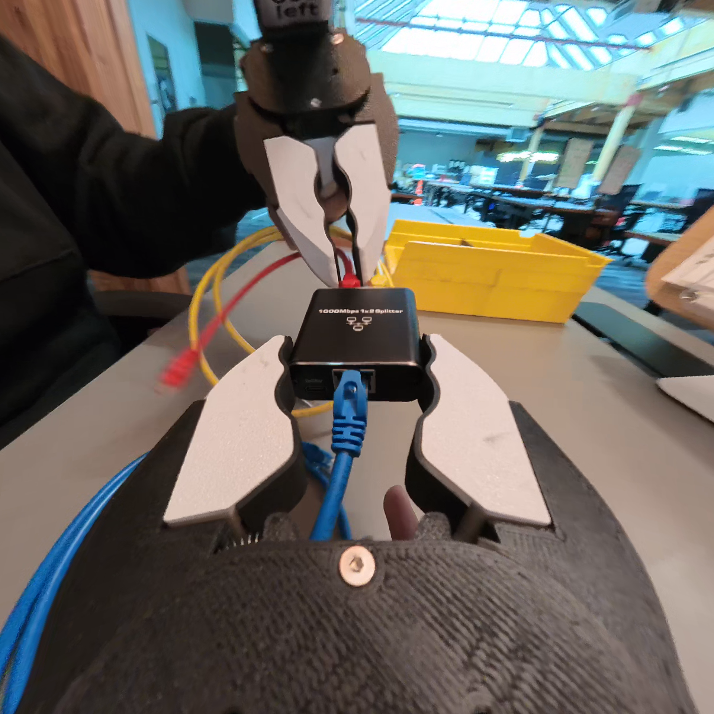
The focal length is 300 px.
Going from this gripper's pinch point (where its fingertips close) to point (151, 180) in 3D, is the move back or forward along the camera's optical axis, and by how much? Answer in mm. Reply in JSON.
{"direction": "forward", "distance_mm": 147}

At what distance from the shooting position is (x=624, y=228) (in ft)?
13.543

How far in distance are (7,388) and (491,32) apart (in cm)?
745.8

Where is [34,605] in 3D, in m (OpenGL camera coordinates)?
(-0.142, -0.110, -0.132)

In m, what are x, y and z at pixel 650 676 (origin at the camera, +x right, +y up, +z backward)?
(0.041, -0.045, -0.042)

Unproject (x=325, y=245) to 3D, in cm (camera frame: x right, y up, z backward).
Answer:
(-1.7, 6.2, -16.7)

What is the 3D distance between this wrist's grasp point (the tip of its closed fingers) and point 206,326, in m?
0.286

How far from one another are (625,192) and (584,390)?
393.3 centimetres

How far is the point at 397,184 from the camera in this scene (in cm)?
323.5

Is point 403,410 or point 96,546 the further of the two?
point 403,410

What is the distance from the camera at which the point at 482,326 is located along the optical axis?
0.434m

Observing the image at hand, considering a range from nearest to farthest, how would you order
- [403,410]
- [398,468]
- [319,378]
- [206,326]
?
1. [319,378]
2. [398,468]
3. [403,410]
4. [206,326]

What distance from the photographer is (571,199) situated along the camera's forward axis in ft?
11.093

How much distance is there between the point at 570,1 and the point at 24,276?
6.314 m

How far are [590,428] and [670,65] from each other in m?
7.911

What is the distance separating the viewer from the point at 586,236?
3129 millimetres

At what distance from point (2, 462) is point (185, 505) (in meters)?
0.233

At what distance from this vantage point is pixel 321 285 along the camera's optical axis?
20.59 inches

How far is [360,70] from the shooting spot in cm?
17.2

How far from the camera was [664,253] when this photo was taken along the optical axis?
326 millimetres

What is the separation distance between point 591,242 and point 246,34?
213.16 inches

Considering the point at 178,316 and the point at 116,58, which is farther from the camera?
the point at 116,58

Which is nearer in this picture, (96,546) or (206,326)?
(96,546)

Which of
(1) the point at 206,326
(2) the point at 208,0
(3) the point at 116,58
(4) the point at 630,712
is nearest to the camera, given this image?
(4) the point at 630,712

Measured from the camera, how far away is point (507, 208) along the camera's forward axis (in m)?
3.434

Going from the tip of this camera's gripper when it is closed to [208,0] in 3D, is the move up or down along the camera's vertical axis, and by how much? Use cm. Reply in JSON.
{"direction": "up", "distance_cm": 463.7}

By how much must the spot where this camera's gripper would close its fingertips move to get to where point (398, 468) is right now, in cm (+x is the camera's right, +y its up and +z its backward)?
(2.9, -8.7, -6.9)
